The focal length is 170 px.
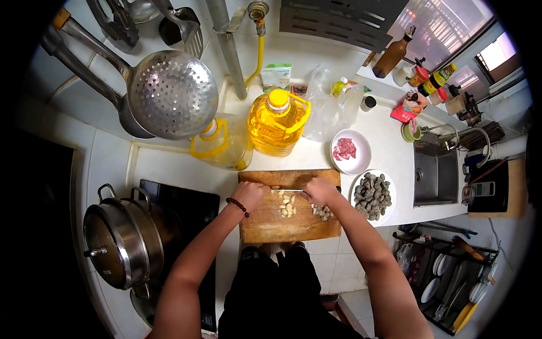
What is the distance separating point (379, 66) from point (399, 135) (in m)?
0.37

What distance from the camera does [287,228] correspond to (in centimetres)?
62.3

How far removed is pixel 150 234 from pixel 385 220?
87.0 centimetres

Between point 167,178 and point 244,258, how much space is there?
0.50 metres

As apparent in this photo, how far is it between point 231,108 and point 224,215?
0.46 m

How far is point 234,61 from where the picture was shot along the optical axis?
0.46 m

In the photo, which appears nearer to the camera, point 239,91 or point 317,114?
point 317,114

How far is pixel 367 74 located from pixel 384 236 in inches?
59.11

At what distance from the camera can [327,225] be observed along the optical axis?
0.62 meters

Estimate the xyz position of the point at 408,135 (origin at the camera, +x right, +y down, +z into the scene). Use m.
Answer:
(0.672, -0.150, 0.677)

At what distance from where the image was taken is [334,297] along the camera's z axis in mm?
1240

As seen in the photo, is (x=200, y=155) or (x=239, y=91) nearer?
(x=200, y=155)

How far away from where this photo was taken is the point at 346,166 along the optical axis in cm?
61.7

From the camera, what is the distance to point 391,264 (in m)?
0.26

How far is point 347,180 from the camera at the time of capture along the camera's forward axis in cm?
65.7

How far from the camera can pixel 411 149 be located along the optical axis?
69.3 cm

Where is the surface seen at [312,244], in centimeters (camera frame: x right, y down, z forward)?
(32.2, 68.3, 138.0)

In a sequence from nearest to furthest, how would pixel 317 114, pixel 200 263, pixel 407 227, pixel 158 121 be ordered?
pixel 158 121 → pixel 200 263 → pixel 317 114 → pixel 407 227

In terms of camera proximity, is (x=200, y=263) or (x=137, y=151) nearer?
(x=200, y=263)

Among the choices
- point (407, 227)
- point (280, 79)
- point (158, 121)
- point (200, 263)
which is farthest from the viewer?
point (407, 227)

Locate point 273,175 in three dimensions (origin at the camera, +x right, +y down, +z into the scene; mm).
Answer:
(-6, 37, 645)

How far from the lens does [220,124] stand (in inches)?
14.68

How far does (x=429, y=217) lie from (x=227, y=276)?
1039 mm
